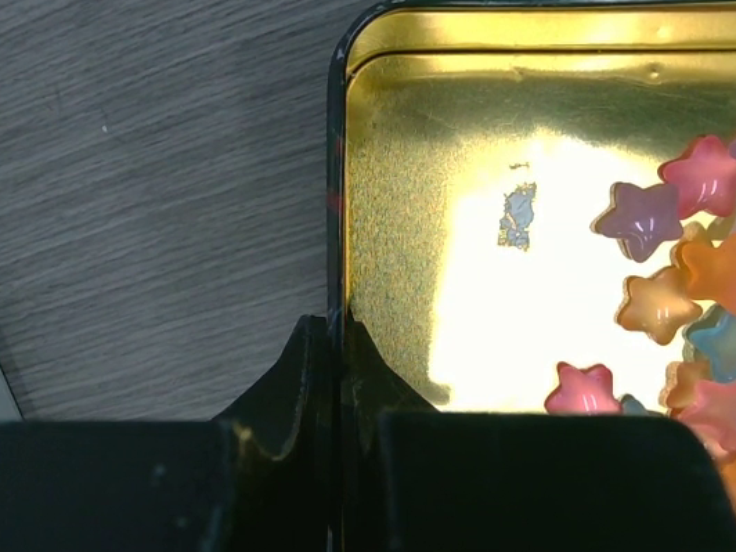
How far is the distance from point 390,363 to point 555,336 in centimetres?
4.8

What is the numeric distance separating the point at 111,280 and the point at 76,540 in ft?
0.531

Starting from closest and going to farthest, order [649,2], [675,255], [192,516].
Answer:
[192,516], [649,2], [675,255]

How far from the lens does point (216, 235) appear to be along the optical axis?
17.1 centimetres

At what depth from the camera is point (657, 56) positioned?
14.4 cm

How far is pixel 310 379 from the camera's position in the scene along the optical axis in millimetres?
98

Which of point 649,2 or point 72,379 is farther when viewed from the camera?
point 72,379

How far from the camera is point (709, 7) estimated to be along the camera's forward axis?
13.2cm

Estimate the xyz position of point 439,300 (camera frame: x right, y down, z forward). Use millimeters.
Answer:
(20, 7, 159)

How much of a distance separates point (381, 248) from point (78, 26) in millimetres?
116

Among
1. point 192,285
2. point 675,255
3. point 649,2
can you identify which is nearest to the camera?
point 649,2

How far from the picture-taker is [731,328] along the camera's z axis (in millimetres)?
153

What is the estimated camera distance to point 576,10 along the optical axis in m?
0.133

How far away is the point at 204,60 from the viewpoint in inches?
6.32

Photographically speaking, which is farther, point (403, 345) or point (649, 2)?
point (403, 345)

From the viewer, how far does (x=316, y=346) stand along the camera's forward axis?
11.8 cm

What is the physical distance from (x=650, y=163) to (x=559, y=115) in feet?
0.091

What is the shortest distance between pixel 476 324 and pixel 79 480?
13.7 centimetres

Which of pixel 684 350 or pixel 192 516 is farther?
pixel 684 350

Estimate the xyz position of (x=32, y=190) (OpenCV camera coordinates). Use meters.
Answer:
(-0.110, -0.028, 0.172)

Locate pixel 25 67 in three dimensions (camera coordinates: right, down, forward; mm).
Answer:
(-108, -66, 164)

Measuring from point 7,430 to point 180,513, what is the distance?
0.013 metres

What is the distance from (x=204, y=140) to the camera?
16.5cm
